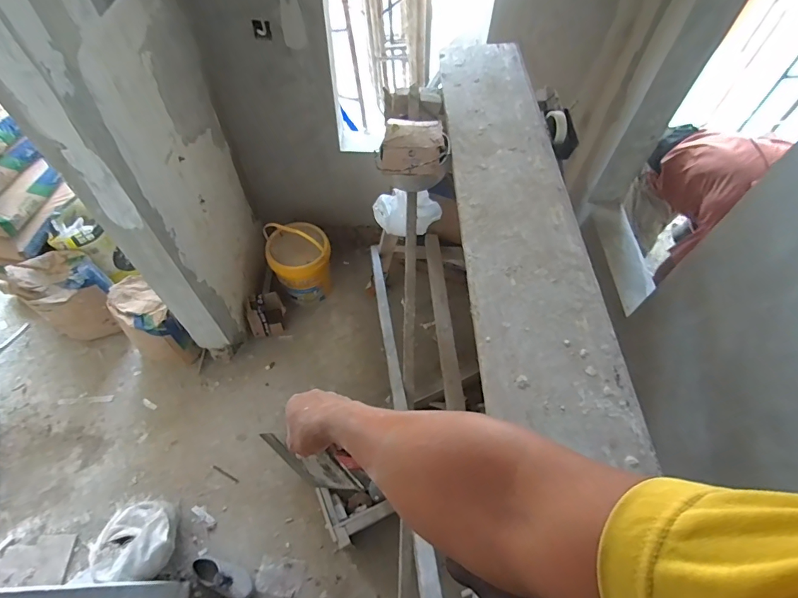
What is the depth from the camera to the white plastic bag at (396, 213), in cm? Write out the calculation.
Edge pixels: (373, 213), (442, 213)
True span across the line of sight ~ 22.6 cm
Span in the image = 442 - 373 = 69 px
Focal length ~ 420 px
Distance from the camera = focal length * true span / span in the image = 420 * 22.6 / 69 = 137.6 cm
